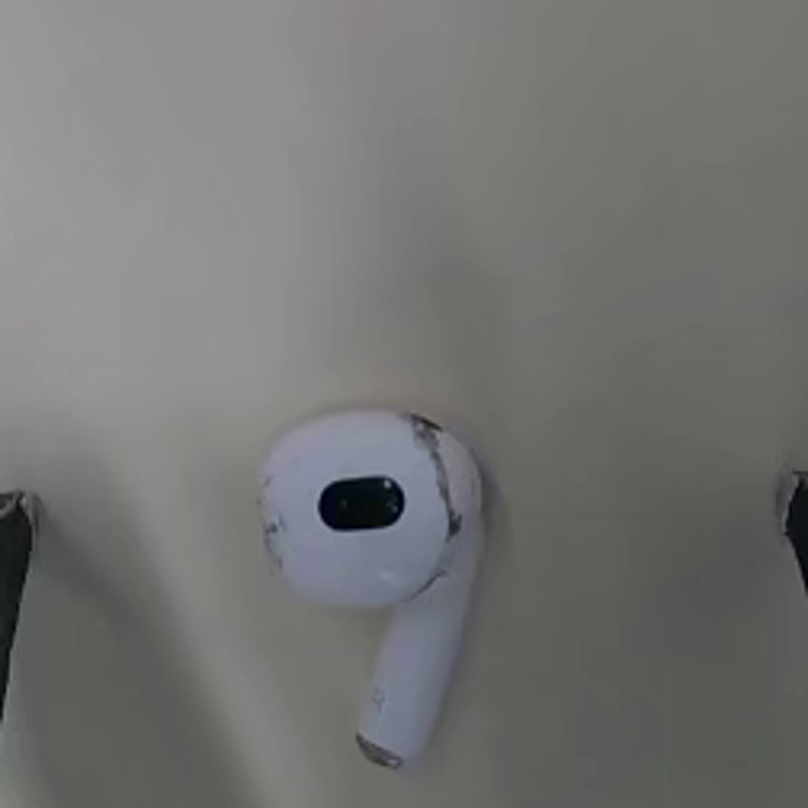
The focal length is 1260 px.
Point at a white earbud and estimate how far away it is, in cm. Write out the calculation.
Location: (367, 495)
Edges: (296, 588), (472, 588)
Size in pixels = 472 − 296 = 176 px
True size ≈ 1.4 cm
Distance = focal length × true size ÷ size in pixels = 1260 × 1.4 ÷ 176 = 10.0 cm
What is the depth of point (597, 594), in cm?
10.2
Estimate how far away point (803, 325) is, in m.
0.096
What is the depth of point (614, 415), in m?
0.098
